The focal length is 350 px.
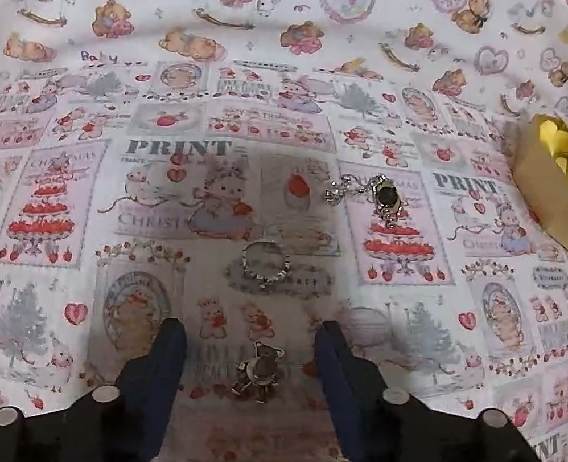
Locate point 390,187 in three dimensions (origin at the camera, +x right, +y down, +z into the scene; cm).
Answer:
(5.8, -2.3, 18.3)

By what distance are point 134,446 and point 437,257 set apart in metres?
0.158

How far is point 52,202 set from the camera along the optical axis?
0.143m

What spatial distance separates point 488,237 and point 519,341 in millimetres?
64

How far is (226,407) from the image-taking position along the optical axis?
0.111 meters

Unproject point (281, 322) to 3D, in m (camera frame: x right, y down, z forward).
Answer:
(-0.001, 0.035, 0.133)

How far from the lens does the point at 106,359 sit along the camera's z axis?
0.369ft

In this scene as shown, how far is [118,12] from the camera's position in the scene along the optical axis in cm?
18.1

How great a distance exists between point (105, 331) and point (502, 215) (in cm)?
22.8

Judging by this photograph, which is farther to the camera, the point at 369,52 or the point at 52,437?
the point at 369,52

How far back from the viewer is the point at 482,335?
0.145 meters

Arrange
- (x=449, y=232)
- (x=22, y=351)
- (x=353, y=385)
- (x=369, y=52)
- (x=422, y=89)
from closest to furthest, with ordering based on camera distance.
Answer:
(x=353, y=385) → (x=22, y=351) → (x=449, y=232) → (x=369, y=52) → (x=422, y=89)

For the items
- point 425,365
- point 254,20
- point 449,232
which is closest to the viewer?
point 425,365

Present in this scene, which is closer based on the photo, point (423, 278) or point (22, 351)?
point (22, 351)

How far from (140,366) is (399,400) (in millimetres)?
67

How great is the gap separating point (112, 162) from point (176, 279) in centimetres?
7.4

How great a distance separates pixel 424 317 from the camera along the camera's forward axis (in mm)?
147

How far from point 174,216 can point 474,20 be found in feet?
0.818

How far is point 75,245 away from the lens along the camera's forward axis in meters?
0.133

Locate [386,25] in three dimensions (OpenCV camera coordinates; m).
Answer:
(0.075, -0.143, 0.207)

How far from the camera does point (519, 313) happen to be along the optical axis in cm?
15.6

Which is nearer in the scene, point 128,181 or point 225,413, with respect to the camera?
point 225,413

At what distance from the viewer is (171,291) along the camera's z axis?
0.430 feet
